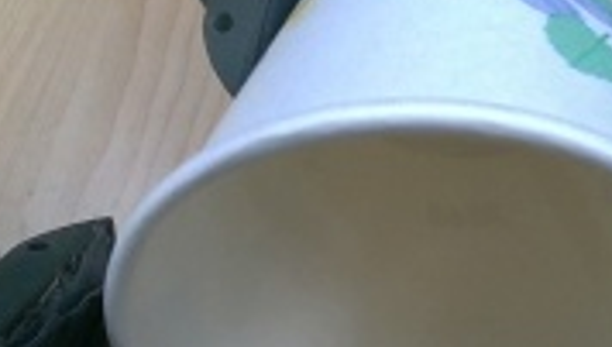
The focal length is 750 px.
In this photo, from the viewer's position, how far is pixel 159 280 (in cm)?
8.3

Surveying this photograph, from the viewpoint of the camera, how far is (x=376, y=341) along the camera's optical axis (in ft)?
0.34

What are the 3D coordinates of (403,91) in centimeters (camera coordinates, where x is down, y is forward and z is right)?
(-0.7, 6.2, 0.8)

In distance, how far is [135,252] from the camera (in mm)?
77

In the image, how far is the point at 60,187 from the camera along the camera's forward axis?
0.28 m

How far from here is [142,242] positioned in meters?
0.08

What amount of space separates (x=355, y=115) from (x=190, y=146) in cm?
23.7

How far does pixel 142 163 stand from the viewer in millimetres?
286

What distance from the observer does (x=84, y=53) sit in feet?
1.03

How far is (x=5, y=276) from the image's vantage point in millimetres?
83

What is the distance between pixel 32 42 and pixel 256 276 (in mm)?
251

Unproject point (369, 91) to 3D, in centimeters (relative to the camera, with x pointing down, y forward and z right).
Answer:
(-0.7, 6.3, 0.5)

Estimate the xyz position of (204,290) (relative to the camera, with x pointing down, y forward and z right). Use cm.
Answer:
(1.4, 9.0, -1.2)

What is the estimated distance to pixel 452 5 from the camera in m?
0.08

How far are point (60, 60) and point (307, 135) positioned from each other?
0.27 m
